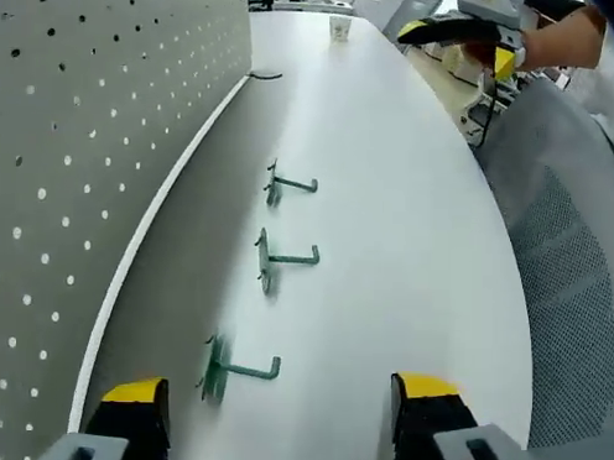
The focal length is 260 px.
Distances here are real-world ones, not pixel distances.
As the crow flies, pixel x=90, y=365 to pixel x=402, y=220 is 27.5 centimetres.
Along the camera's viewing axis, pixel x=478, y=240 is 21.5 centimetres out.
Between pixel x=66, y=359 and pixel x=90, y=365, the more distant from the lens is pixel x=90, y=365.
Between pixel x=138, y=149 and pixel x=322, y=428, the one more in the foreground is pixel x=322, y=428.
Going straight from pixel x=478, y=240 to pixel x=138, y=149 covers 30.9 centimetres.
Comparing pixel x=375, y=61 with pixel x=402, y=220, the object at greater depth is pixel x=375, y=61.
